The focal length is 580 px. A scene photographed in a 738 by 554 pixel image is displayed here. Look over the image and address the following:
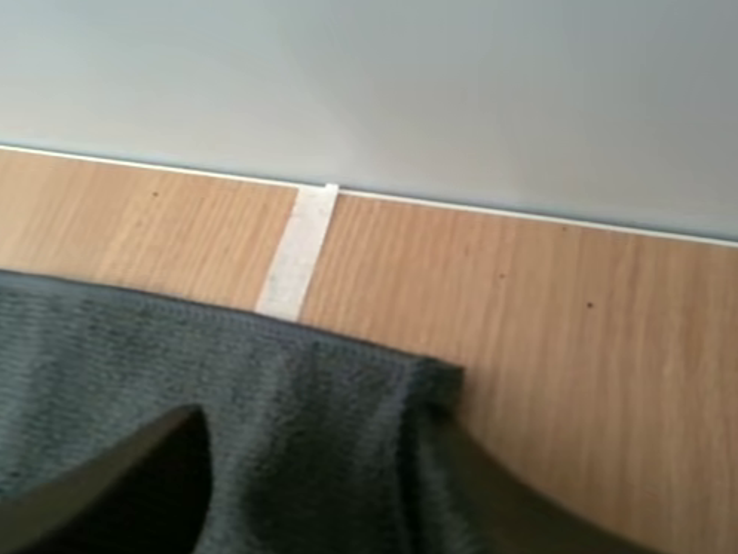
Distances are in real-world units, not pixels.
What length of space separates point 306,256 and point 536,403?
6.6cm

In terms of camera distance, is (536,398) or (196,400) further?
(196,400)

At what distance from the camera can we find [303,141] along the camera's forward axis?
146 millimetres

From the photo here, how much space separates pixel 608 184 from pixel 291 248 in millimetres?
78

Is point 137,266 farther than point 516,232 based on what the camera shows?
Yes

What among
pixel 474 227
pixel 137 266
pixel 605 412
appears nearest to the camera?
pixel 605 412

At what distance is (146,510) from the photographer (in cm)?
8.7

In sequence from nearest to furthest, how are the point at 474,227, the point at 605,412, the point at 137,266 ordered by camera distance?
1. the point at 605,412
2. the point at 474,227
3. the point at 137,266

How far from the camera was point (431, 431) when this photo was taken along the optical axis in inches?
3.96

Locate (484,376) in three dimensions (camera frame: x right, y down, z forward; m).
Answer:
(0.025, 0.022, 0.124)

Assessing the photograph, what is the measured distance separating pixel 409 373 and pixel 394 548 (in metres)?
0.04

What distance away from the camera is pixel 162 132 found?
0.527 feet

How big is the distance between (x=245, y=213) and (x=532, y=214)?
7.5 cm

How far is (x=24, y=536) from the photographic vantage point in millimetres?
63

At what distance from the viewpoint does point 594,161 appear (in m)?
0.12

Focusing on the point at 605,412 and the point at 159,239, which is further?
the point at 159,239

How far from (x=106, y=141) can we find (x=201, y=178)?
1.33 inches

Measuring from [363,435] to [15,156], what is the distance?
0.15 meters

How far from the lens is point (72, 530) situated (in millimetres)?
68

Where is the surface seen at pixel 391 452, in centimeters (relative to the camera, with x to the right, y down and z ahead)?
(0.5, 3.5, 11.6)

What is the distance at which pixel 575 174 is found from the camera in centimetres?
12.9

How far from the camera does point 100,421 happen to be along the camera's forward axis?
5.80 inches

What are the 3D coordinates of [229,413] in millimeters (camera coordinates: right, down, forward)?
(-34, 33, 140)
